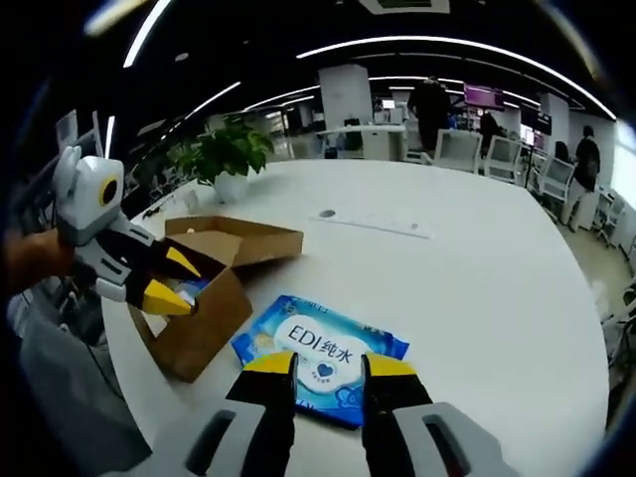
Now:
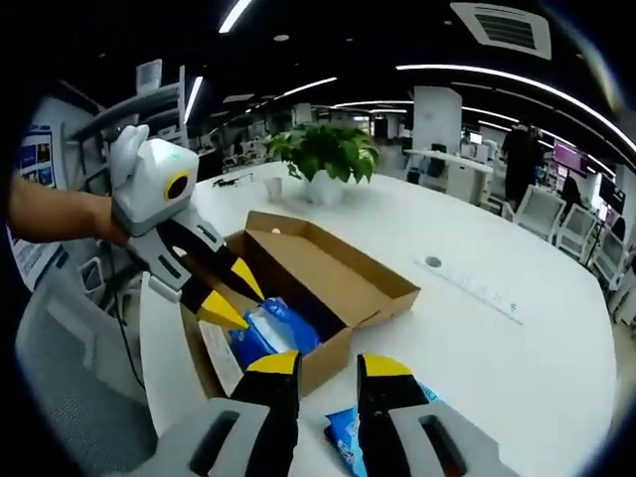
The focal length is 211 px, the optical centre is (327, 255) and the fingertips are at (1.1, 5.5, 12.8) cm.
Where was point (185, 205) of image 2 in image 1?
[117, 214]
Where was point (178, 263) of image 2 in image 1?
[118, 263]
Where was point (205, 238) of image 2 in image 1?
[138, 237]
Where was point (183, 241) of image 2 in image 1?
[120, 246]
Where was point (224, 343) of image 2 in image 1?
[165, 325]
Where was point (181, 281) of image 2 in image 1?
[123, 276]
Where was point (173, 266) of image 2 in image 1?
[114, 266]
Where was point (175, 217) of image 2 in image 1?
[110, 225]
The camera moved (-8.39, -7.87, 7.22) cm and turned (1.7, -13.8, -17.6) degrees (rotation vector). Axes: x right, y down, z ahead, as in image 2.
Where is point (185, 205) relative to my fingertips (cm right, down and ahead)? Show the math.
In image 1: (117, 214)
Lens distortion: too large to triangulate
Depth by eye ~ 16.7 cm
Right of the camera ~ -13.9 cm
Down from the camera ~ -4.9 cm
From the fingertips = (right, down, depth) - fingertips = (-13.9, -4.9, 16.7) - (1.1, 5.5, 12.8) = (-15.0, -10.4, 3.9) cm
Between the fingers? no
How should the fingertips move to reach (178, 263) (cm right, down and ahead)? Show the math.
In image 1: (118, 263)
Lens distortion: too large to triangulate
Depth by eye ~ 14.6 cm
Right of the camera ~ -12.7 cm
Down from the camera ~ 0.7 cm
From the fingertips = (right, down, depth) - fingertips = (-12.7, 0.7, 14.6) - (1.1, 5.5, 12.8) = (-13.8, -4.8, 1.8) cm
Between the fingers? no
